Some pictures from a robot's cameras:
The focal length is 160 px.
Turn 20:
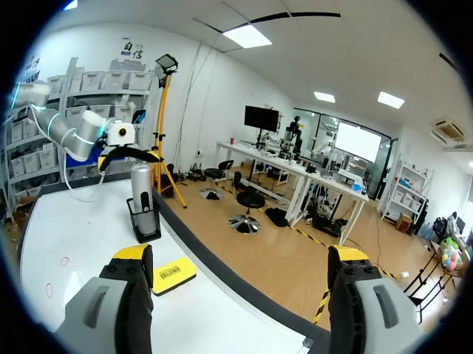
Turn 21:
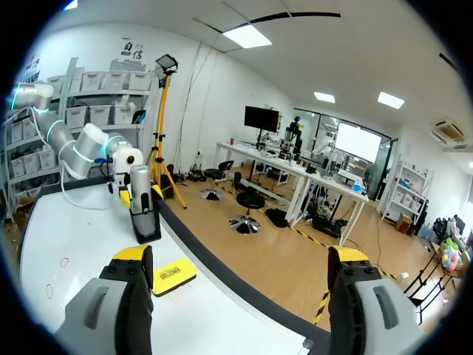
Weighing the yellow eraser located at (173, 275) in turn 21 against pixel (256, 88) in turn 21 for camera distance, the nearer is the yellow eraser located at (173, 275) in turn 21.
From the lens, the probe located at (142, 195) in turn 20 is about 0.31 m away.
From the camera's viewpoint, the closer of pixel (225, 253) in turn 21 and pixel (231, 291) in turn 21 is pixel (231, 291) in turn 21.
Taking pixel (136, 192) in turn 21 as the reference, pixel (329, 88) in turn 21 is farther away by 2.66 m.
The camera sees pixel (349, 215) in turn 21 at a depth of 2.65 m.
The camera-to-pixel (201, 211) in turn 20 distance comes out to 1.88 m.
